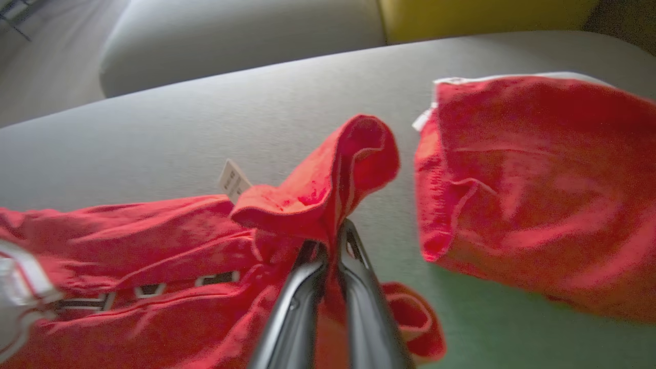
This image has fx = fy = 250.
The z-distance from the camera to the spot at pixel (x=458, y=265) is 13.6 cm.
The estimated depth of the spot at pixel (x=594, y=250) from the camera is 11.7 cm.
Of the pair the spot at pixel (x=152, y=181) and the spot at pixel (x=164, y=48), the one farther out is the spot at pixel (x=164, y=48).
Straight-line distance, the spot at pixel (x=222, y=235) to the spot at pixel (x=152, y=181): 12.2 cm.
The spot at pixel (x=546, y=341) is more remote from the camera than the spot at pixel (x=606, y=234) by 2.5 cm.
